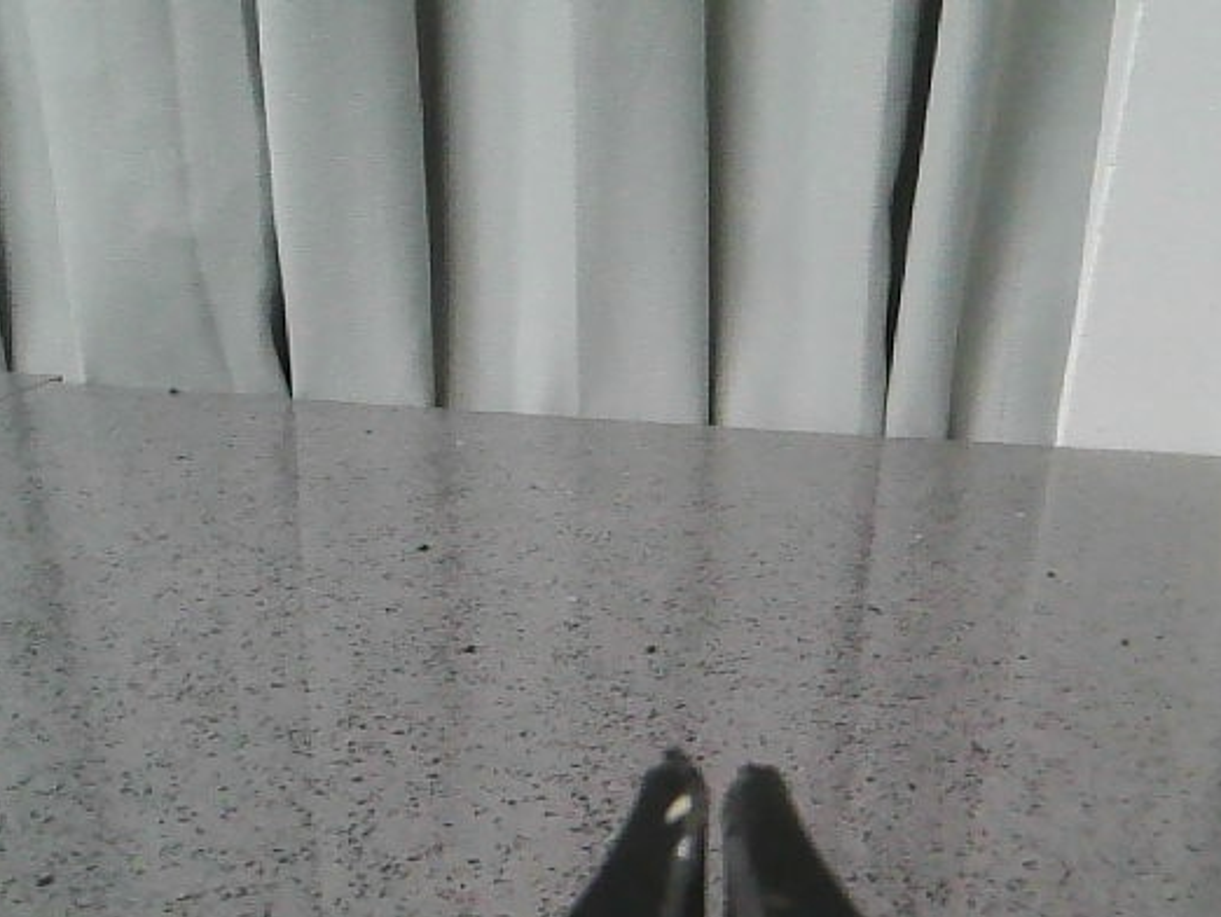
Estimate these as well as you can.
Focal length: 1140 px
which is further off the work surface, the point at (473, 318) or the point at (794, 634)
The point at (473, 318).

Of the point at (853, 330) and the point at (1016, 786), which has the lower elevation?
The point at (1016, 786).

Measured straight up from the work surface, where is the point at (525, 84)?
17.3 cm.

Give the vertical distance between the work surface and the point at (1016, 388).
3.0 cm.

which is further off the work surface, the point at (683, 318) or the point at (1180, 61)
The point at (1180, 61).

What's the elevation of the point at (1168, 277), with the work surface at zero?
9.7 cm.

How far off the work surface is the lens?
17.4 cm.

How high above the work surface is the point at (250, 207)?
10.3 cm.

